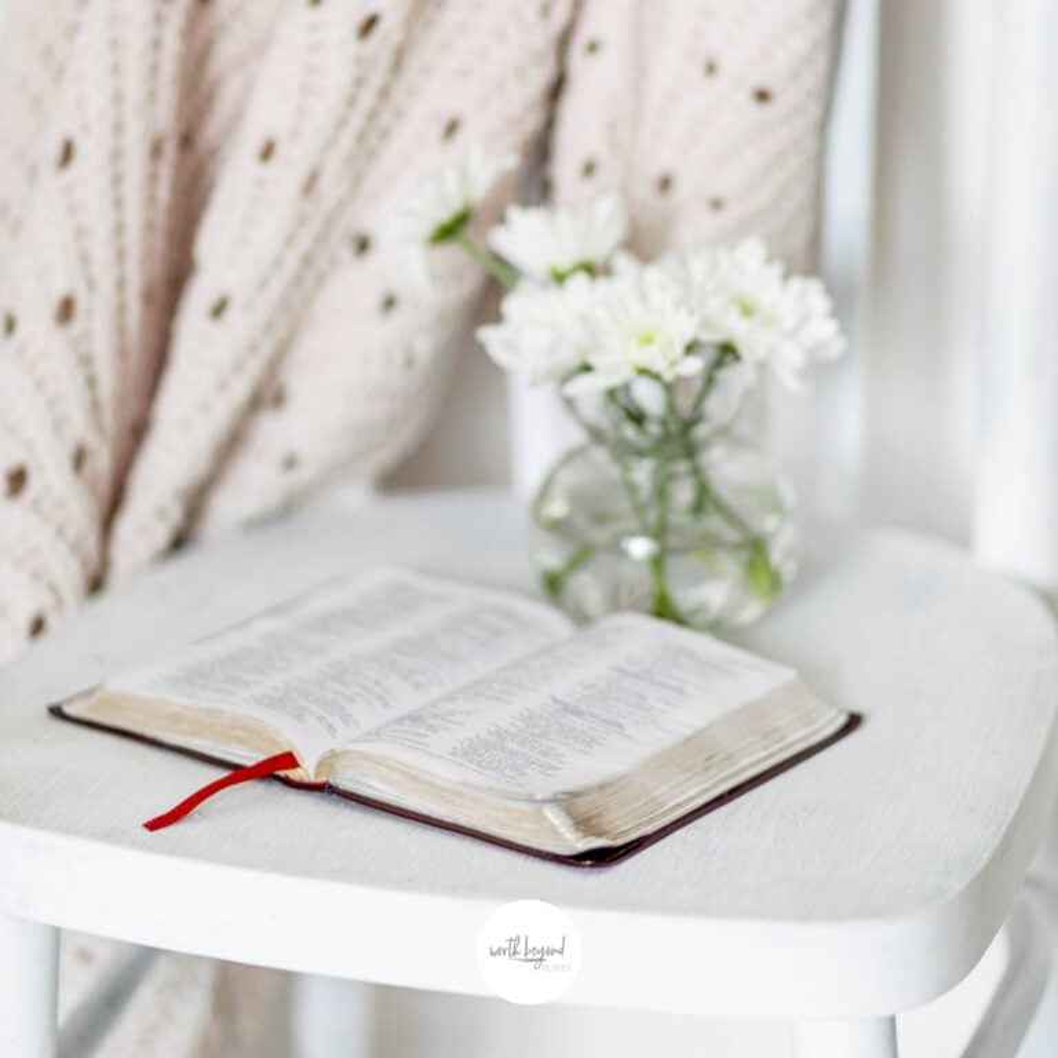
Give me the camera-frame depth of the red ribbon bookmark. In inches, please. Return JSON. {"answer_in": 30.1}
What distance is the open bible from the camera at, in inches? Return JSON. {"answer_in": 31.0}
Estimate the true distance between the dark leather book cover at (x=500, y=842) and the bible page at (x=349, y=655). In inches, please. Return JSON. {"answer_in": 5.6}
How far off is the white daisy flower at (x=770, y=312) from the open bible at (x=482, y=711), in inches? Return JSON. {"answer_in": 7.7}
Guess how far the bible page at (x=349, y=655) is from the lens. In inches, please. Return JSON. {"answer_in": 33.7}
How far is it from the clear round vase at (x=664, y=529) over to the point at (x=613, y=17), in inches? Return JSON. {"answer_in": 9.6}
